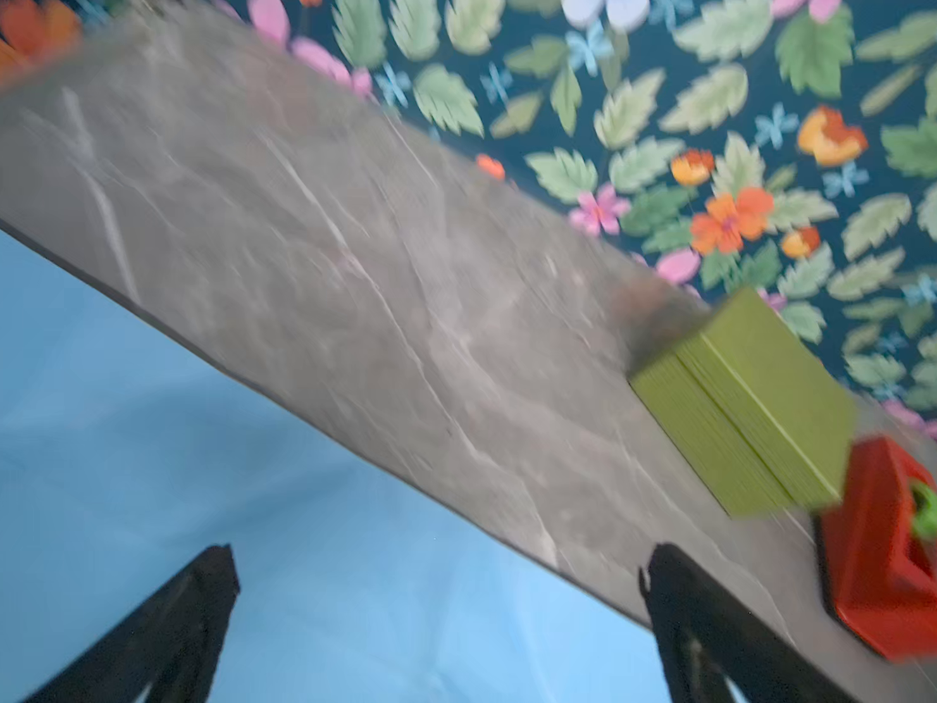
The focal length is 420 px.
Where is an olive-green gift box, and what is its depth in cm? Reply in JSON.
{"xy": [736, 390], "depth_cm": 30.3}
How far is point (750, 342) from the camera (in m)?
0.335
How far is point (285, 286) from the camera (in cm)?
27.2
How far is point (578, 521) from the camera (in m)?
0.277
